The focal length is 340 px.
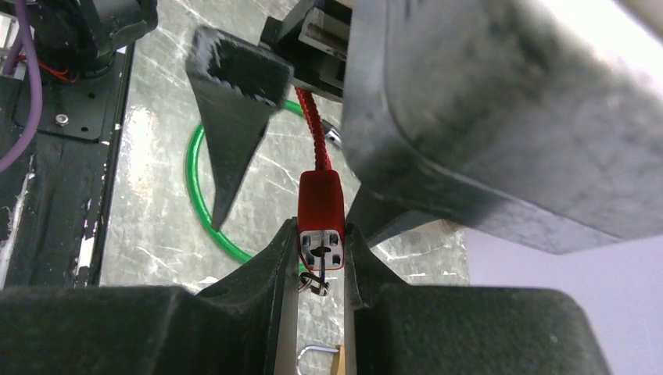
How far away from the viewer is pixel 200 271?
41.3 cm

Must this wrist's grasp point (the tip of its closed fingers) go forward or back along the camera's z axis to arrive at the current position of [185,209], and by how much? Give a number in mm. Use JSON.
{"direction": "forward", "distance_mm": 267}

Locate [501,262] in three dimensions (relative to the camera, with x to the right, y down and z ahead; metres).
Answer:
(0.354, 0.166, 0.729)

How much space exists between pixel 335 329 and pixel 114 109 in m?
0.42

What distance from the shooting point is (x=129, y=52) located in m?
0.41

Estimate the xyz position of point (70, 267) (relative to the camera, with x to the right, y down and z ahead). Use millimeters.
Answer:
(-267, 82, 336)

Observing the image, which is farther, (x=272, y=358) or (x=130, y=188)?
(x=130, y=188)

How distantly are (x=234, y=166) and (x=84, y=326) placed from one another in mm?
100

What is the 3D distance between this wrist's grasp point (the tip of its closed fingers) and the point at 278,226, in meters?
0.36

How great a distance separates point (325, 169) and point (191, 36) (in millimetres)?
421

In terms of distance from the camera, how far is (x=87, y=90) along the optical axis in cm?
36.9

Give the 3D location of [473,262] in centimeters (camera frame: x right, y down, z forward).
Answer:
(31.3, 17.6, 78.0)

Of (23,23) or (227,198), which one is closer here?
(227,198)

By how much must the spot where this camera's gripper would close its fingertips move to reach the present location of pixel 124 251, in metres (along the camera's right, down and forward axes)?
(-0.227, 0.053, 0.218)

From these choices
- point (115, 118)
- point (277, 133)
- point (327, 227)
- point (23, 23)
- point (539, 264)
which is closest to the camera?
point (327, 227)

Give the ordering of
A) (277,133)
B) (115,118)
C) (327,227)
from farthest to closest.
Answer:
(277,133), (115,118), (327,227)

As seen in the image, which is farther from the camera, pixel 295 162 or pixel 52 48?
pixel 295 162

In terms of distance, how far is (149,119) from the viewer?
1.348 ft

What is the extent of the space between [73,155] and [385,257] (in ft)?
1.57

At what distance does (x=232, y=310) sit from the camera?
42 mm

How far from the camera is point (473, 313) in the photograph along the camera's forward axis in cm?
3.2

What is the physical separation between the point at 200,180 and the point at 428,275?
1.565ft

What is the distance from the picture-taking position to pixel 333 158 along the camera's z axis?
0.59 metres

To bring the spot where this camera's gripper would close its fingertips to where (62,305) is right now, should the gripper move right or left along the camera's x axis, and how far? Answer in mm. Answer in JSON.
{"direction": "left", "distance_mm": 21}

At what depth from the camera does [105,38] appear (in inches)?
11.48

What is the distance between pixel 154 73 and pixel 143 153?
10.7 centimetres

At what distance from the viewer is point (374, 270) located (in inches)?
3.52
